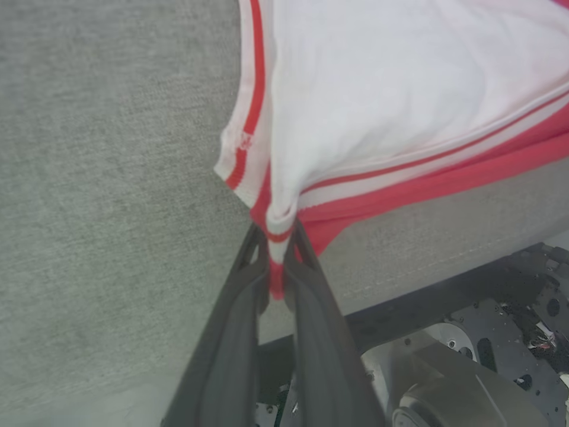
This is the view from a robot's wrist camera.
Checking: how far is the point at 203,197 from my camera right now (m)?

0.129 meters.

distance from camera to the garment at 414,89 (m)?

0.123 meters.

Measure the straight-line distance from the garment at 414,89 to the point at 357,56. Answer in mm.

29 millimeters.

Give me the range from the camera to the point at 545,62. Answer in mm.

138 millimeters.

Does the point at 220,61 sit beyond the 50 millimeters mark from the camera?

Yes.

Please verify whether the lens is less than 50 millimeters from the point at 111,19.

No.

